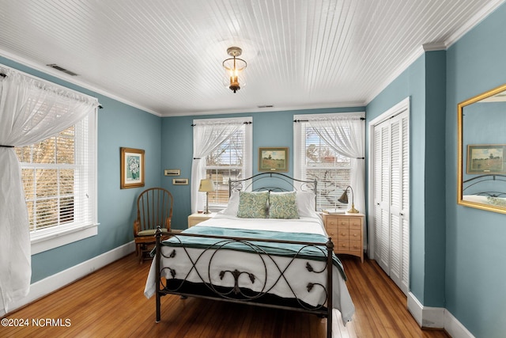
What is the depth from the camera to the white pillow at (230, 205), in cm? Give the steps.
Edge pixels: (236, 191), (229, 215)
Physical size across the line of sight ≈ 41.2 cm
Size in pixels = sqrt((236 - 229)^2 + (215 - 191)^2) = 25 px
Focal length ≈ 250 px
Distance = focal length * physical size / size in pixels = 250 * 41.2 / 25 = 412.0 cm
